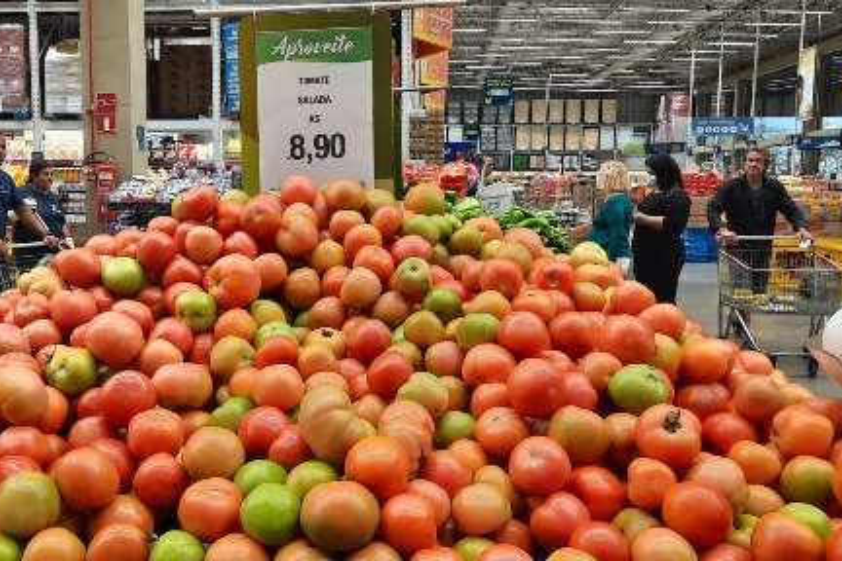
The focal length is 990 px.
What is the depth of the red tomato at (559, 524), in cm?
161.9
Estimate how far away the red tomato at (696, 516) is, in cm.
155.6
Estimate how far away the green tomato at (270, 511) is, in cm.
152.1
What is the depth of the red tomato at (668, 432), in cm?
171.0
